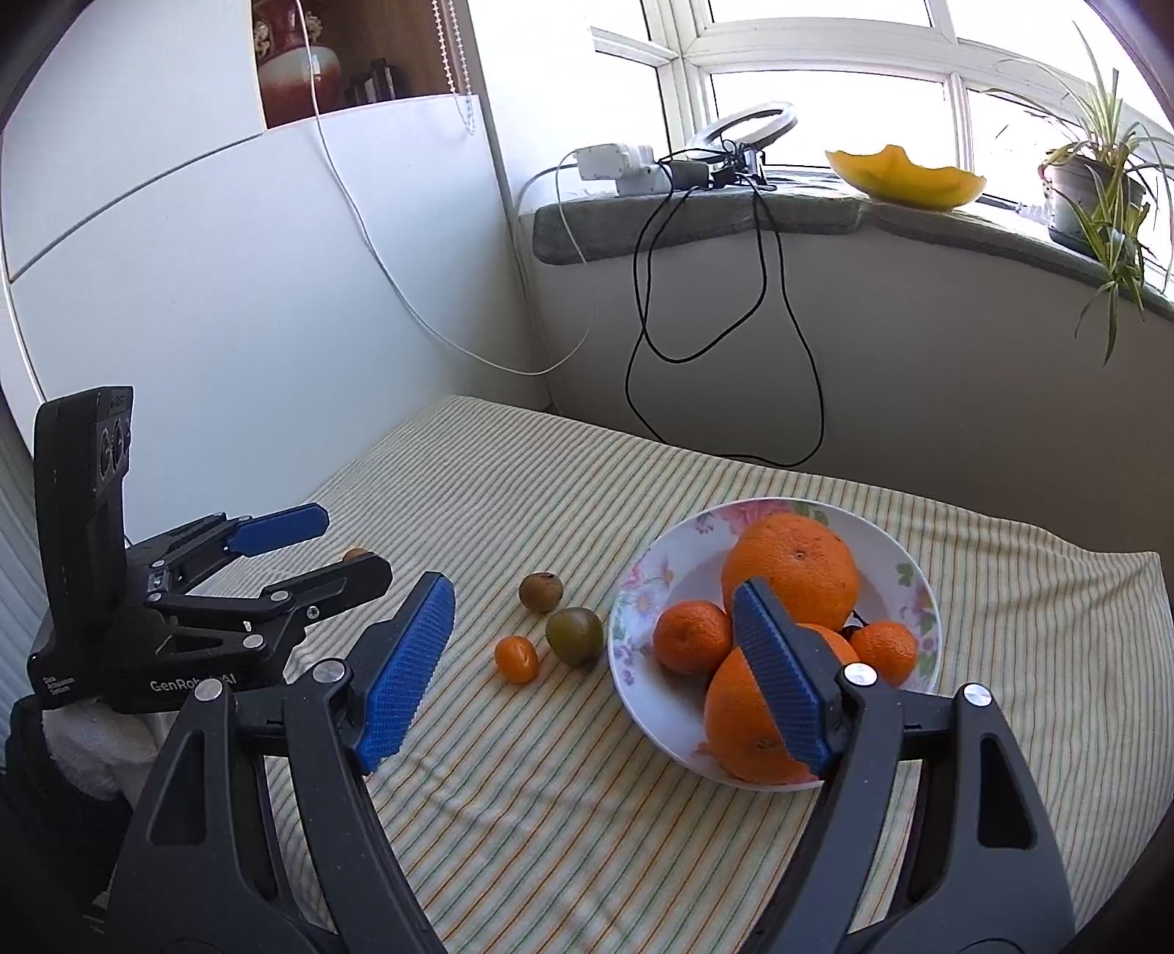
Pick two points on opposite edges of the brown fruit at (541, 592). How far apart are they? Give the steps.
Physical size ≈ 2.8 cm
Endpoints: (518, 592), (563, 592)
Apparent size = 563 - 518 = 45 px
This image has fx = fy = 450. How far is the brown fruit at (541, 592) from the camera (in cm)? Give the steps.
Distance = focal length * physical size / apparent size = 450 * 2.8 / 45 = 28.0 cm
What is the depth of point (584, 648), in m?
0.227
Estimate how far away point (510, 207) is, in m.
0.565
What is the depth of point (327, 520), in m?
0.219
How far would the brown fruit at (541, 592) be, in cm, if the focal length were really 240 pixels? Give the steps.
Distance = focal length * physical size / apparent size = 240 * 2.8 / 45 = 14.9 cm
